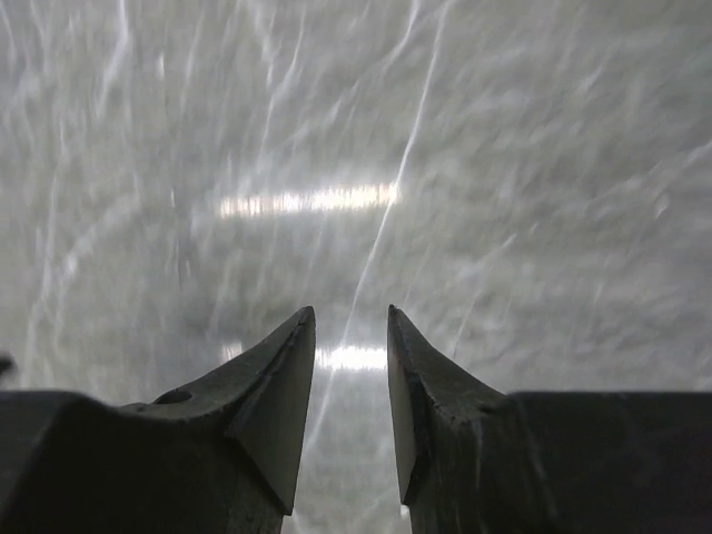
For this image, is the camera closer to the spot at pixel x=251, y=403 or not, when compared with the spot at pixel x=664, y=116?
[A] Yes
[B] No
A

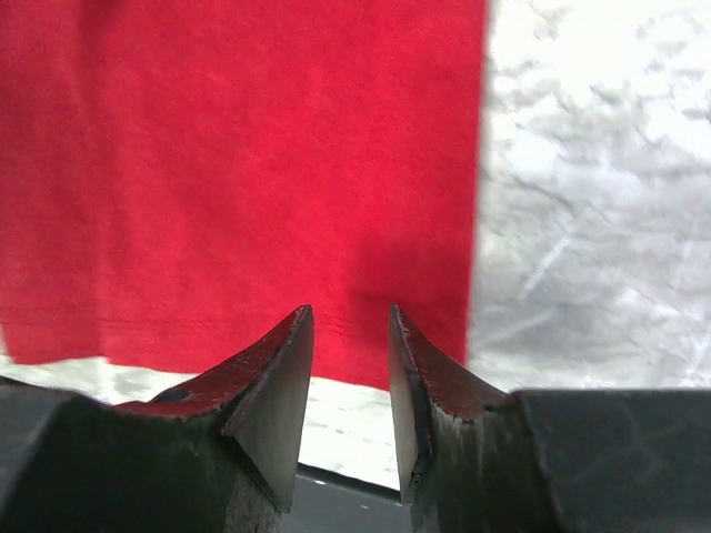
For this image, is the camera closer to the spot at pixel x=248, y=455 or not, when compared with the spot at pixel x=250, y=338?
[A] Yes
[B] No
A

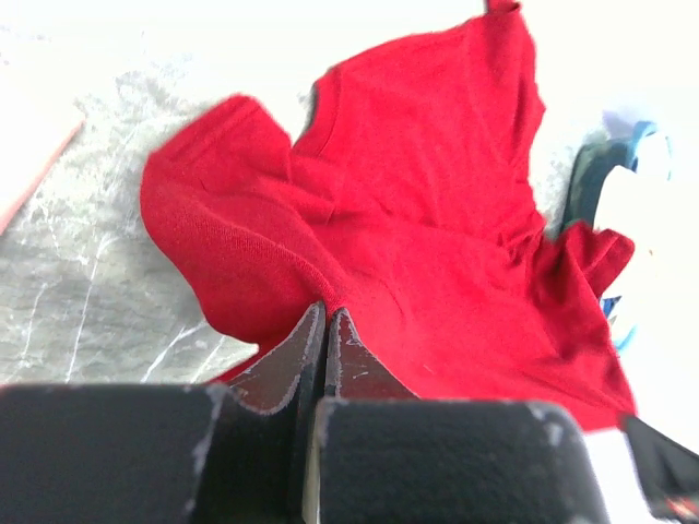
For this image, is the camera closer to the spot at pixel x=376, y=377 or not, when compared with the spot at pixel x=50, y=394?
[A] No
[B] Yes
A

